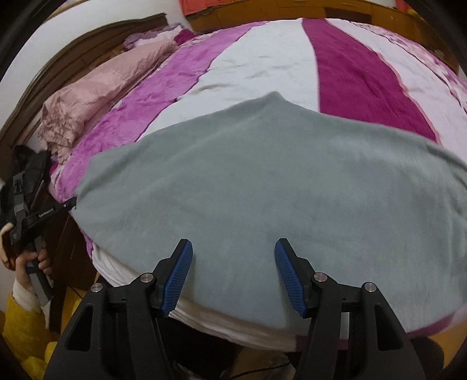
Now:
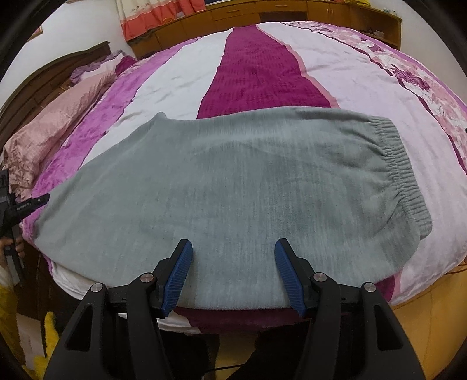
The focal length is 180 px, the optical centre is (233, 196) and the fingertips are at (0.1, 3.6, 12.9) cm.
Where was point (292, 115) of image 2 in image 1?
[423, 146]
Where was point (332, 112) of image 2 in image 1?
[450, 155]
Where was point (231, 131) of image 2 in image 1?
[372, 143]
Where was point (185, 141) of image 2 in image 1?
[320, 138]
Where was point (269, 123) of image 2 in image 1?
[405, 148]
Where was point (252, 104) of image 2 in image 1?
[377, 116]
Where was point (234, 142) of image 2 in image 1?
[376, 158]
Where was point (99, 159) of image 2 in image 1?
[178, 129]
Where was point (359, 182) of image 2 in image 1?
[460, 228]
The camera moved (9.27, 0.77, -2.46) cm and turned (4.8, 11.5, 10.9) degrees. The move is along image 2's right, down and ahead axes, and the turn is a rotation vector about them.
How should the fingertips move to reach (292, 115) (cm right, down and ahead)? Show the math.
Match in image 1: (423, 146)
Lens distortion: too large to triangulate
Depth by eye ≈ 15.4 cm
Right of the camera ≈ 5.7 cm
Down from the camera ≈ -7.8 cm
From the fingertips = (right, down, depth) - fingertips = (5.7, -7.8, 15.4) - (0.1, 3.6, 12.9) = (5.6, -11.4, 2.5) cm
Between the fingers? no
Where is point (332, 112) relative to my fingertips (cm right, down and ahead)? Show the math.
Match in image 1: (450, 155)
Lens distortion: too large to triangulate
Depth by eye ≈ 13.7 cm
Right of the camera ≈ 9.4 cm
Down from the camera ≈ -7.9 cm
From the fingertips = (right, down, depth) - fingertips = (9.4, -7.9, 13.7) - (0.1, 3.6, 12.9) = (9.3, -11.5, 0.8) cm
Between the fingers? no
